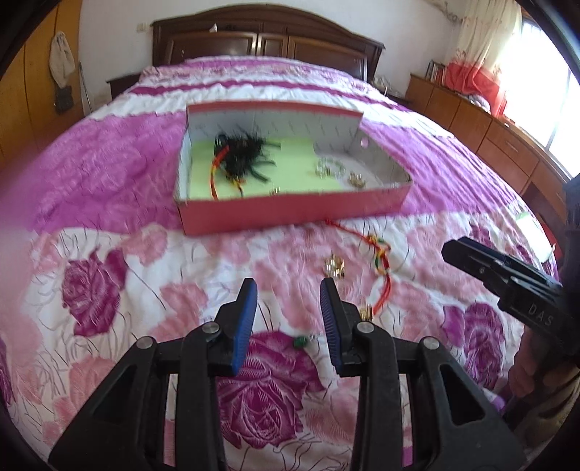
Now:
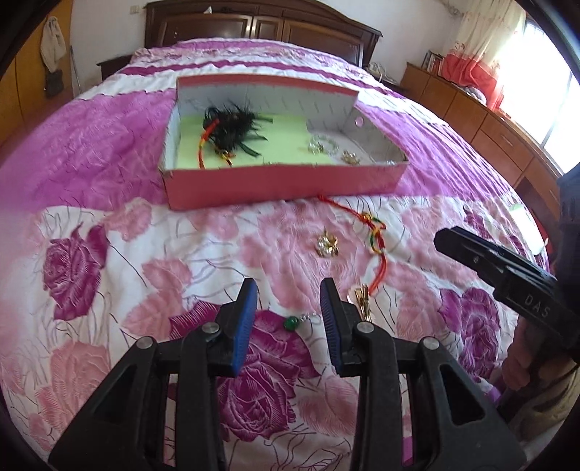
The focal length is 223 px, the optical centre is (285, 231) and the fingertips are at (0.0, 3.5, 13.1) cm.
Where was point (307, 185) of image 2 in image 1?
[315, 211]
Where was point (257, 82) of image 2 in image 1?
[265, 108]
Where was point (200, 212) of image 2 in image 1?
[214, 238]
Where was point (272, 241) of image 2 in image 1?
[282, 266]
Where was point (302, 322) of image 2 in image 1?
[310, 341]
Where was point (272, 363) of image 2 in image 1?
[281, 378]
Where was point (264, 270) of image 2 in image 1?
[275, 293]
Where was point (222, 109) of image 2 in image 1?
[231, 136]
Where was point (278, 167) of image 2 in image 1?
[287, 196]
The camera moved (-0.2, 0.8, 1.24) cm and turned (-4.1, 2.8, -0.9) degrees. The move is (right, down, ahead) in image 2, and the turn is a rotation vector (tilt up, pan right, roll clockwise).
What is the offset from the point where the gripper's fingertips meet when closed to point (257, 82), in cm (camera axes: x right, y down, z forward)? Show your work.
Same point in image 1: (265, 108)
Lens distortion: too large to triangulate
Depth ≈ 24.9 cm
Right of the camera ≈ -3.7 cm
Down from the camera ≈ -19.9 cm
From the fingertips = (right, down, depth) − fingertips = (-3.7, -19.9, 24.9) − (0.0, 3.5, 13.1) = (-3.7, -23.4, 11.8) cm
Between the fingers? no
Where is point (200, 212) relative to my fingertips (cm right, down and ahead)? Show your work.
Same point in image 1: (214, 238)
Lens distortion: small
With the camera's turn undone = (214, 238) rotated by (4.1, -2.8, 0.9) degrees = (202, 221)
Disparity in y = 221 − 212 = 9 px, too small to triangulate
Depth ≈ 18.8 cm
Right of the camera ≈ -7.6 cm
Down from the camera ≈ -1.6 cm
From the fingertips = (right, down, depth) − fingertips = (-7.6, -1.6, 18.8) − (0.0, 3.5, 13.1) = (-7.6, -5.1, 5.7) cm
Between the fingers? no
